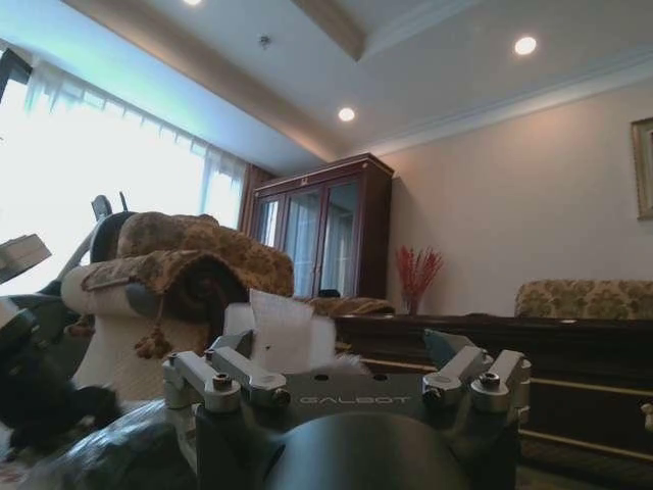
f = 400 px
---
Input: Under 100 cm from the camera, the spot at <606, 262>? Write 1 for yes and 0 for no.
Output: 0
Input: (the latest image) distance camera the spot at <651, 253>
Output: 239 cm
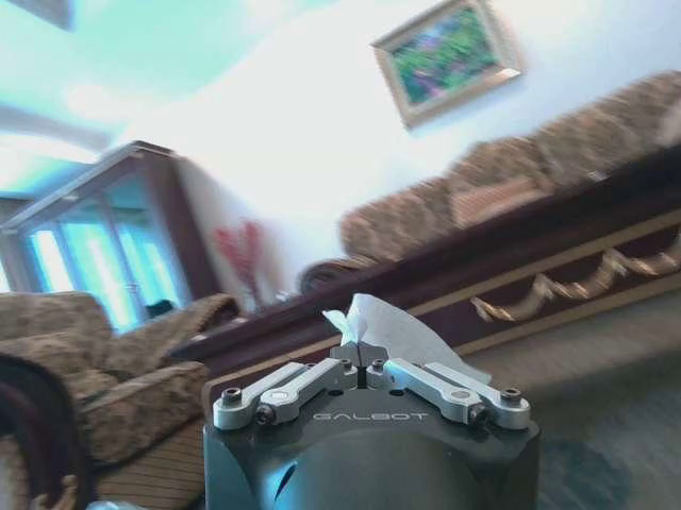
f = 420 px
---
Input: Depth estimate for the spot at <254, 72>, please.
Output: 328 cm
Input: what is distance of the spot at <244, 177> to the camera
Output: 334 cm
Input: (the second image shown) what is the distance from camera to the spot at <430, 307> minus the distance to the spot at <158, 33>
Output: -205 cm
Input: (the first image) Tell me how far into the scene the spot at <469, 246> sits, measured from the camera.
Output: 316 cm
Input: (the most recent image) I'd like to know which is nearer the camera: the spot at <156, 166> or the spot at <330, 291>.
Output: the spot at <330, 291>
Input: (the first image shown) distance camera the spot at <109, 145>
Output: 350 cm
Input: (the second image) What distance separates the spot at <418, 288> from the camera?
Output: 75 cm
